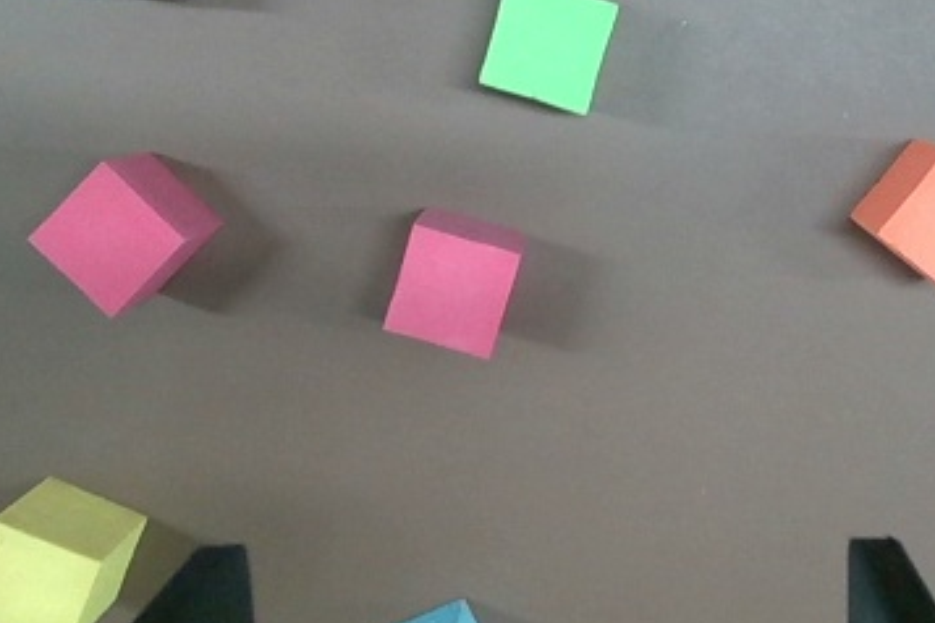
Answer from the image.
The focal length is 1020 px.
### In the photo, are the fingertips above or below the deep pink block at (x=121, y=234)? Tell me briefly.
The fingertips appear below the deep pink block at (x=121, y=234) in the photo.

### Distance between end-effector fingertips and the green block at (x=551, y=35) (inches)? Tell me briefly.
About 14.9 inches.

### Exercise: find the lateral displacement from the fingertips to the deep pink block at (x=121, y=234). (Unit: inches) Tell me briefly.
Around 9.7 inches to the left.

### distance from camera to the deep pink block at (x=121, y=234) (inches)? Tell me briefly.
The depth is 20.7 inches.

